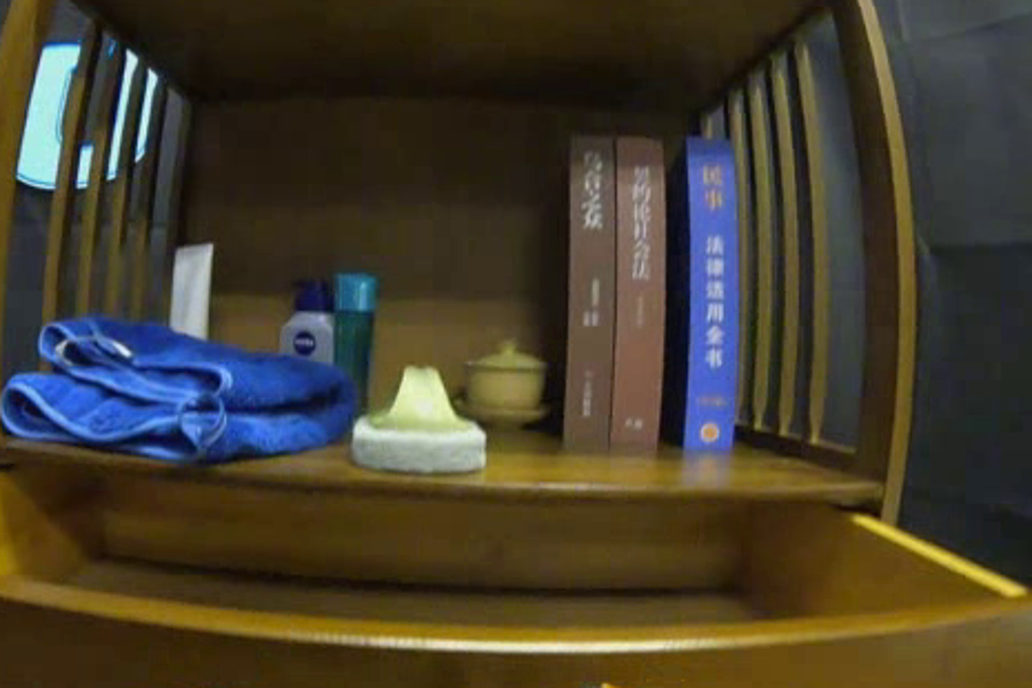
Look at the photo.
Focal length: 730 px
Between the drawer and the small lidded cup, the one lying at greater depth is the small lidded cup.
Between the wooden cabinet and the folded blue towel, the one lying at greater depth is the wooden cabinet.
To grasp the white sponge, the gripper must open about 64 millimeters.
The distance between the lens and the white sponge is 375 millimeters.
